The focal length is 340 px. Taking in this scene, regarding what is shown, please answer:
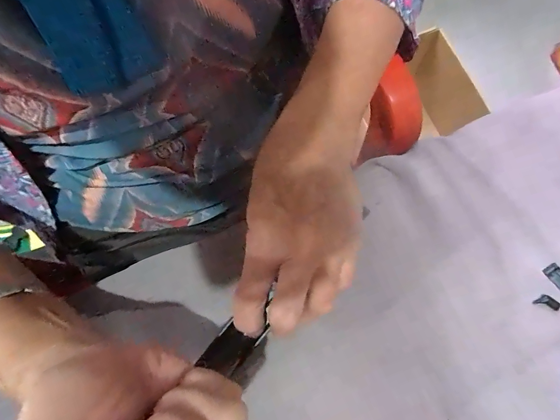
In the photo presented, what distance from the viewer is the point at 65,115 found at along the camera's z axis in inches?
8.45

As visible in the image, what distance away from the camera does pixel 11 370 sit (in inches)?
6.48

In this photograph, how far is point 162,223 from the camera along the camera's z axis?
335mm

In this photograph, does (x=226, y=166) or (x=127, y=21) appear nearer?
(x=127, y=21)

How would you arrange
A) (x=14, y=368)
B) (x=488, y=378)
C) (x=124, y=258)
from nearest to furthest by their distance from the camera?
(x=14, y=368) → (x=488, y=378) → (x=124, y=258)

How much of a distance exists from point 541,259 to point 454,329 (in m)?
0.086

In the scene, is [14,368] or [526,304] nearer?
[14,368]

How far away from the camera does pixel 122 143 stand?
0.256 m

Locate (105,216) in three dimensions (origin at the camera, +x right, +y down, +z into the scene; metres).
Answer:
(-0.149, 0.006, 0.308)

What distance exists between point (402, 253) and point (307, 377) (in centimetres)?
11.4

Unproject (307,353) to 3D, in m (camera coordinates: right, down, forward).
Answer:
(0.020, 0.102, 0.236)

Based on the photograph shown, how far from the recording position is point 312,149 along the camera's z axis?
20.6 centimetres

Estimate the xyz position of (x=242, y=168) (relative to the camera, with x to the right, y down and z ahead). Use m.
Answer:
(-0.033, -0.037, 0.307)

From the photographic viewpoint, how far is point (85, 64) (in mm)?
194

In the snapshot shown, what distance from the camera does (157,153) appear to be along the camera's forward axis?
27.0 cm

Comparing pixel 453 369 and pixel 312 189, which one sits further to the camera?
pixel 453 369

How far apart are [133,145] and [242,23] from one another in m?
0.116

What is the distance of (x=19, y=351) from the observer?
0.170 meters

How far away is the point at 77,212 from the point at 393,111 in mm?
300

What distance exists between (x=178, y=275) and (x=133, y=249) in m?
0.125

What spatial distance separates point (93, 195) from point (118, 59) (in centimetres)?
13.6

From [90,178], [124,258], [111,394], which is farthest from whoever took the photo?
[124,258]

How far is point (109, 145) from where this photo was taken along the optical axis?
0.837ft
